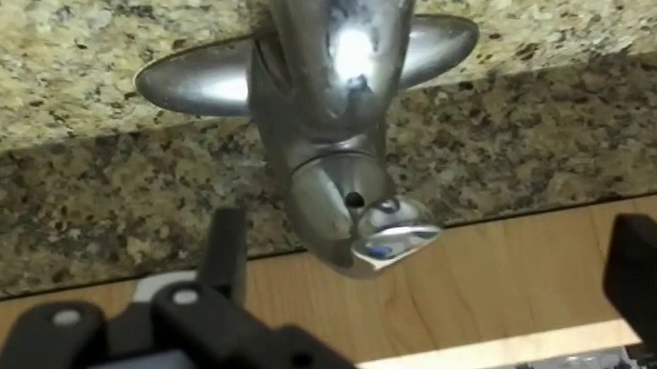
Query: Does the photo show a tap? Yes or no?
Result: Yes.
Query: Tell me if the spot at [179, 18] is farther away than the granite backsplash @ [0, 220]. Yes or no? If it isn't there, say 'None'.
Result: No.
